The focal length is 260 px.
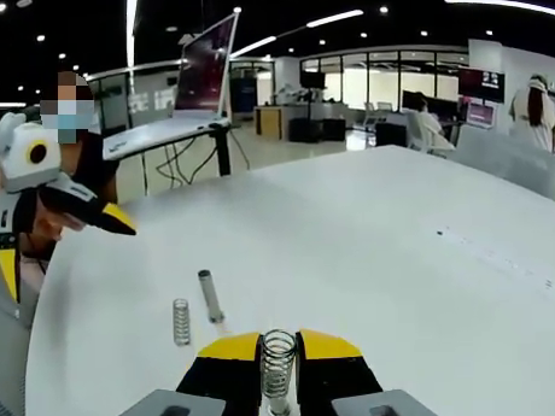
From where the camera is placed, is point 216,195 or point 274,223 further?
point 216,195

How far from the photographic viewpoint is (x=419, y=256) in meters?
0.305

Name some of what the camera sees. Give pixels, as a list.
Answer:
- spring [279,378]
- ceiling strips [133,10]

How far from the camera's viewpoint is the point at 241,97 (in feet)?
17.389

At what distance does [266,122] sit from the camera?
5.041m

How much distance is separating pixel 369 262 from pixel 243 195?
306 mm

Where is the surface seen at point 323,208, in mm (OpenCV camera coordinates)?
(84, 0, 457)

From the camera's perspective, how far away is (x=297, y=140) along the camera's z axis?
499.5cm

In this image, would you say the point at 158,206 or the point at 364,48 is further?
the point at 364,48

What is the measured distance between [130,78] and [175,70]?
102.3 cm

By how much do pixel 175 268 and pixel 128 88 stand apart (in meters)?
5.855

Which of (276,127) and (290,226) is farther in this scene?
(276,127)

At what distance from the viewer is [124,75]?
4.322m

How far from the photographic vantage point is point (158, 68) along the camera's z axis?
179.41 inches

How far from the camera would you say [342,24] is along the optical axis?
431.5 cm

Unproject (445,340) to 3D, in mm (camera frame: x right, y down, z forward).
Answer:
(160, 121, 178)

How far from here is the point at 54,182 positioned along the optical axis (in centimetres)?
21.2

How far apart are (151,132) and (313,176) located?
401 millimetres
